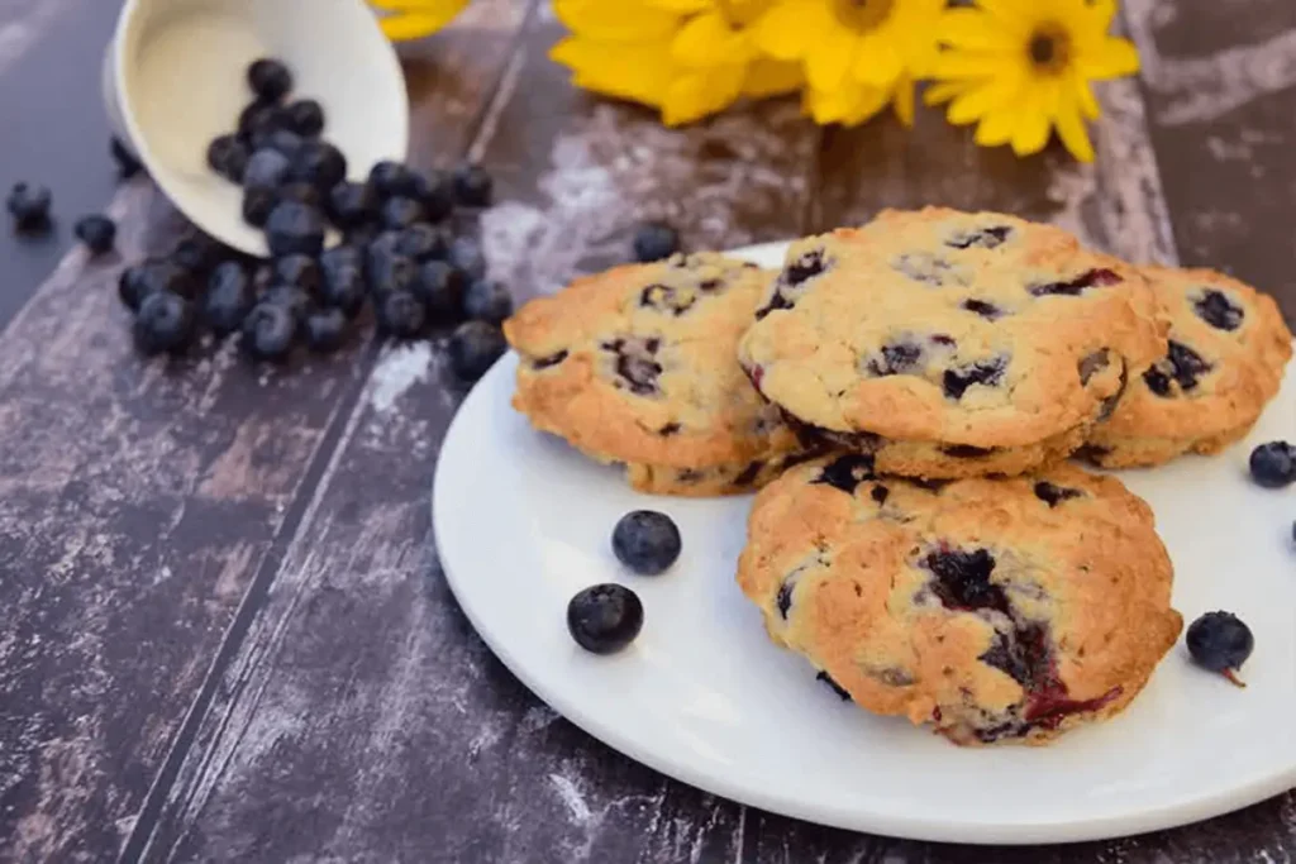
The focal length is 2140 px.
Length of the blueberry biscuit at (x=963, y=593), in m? 0.078
